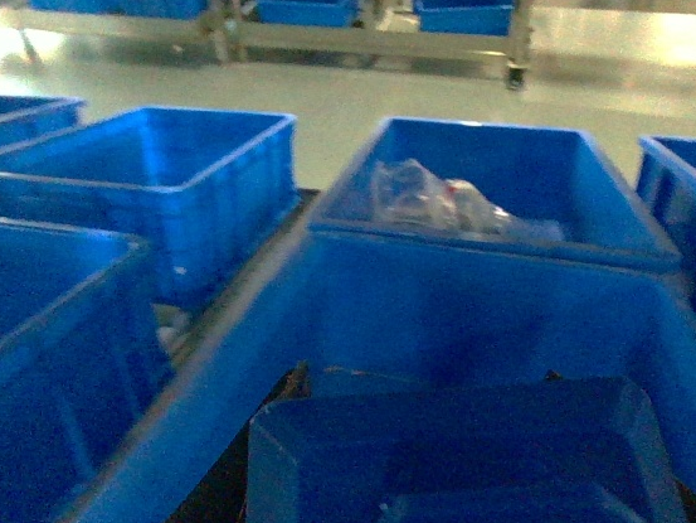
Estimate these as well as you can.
I need the actual distance from the surface at column 418, row 131 to the surface at column 193, row 258, not the on-screen one. Reply in plain English. Answer: About 46.0 cm, straight-line.
I want to know how far the surface at column 238, row 352 is from the camera. Reply in plain English. Answer: 33.6 cm or so.
what depth is the surface at column 84, row 155 at
Reply in plain English. Answer: Maybe 84.5 cm.
Check the photo: how much farther is the surface at column 516, row 229 than the surface at column 168, row 233? Reply in plain English. Answer: 17.2 cm.
Give the depth of the surface at column 193, row 258 relative to the camera. Reply in plain English. Answer: The surface at column 193, row 258 sits about 63.0 cm away.
Where along the depth axis is the surface at column 150, row 161, counting from the camera? Reply in plain English. Answer: Maybe 99.4 cm.
depth of the surface at column 418, row 131
Reply in plain English. Answer: About 88.6 cm from the camera.
Using depth, how far is the surface at column 168, row 233 from the surface at column 238, row 352? Reply in plain English. Answer: Roughly 31.6 cm.
